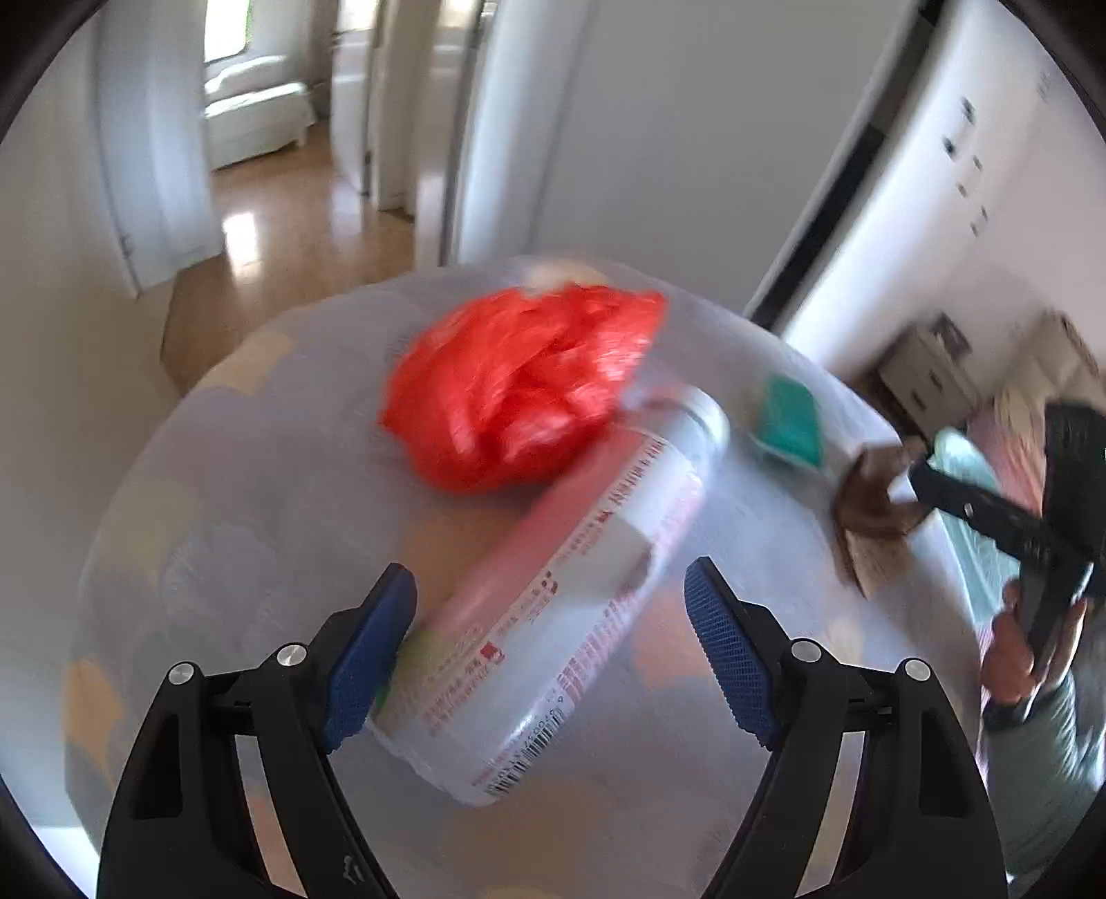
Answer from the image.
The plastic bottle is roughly 1.8 inches across.
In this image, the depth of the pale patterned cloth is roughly 5.9 inches.
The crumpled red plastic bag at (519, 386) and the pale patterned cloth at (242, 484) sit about 5.1 inches from each other.
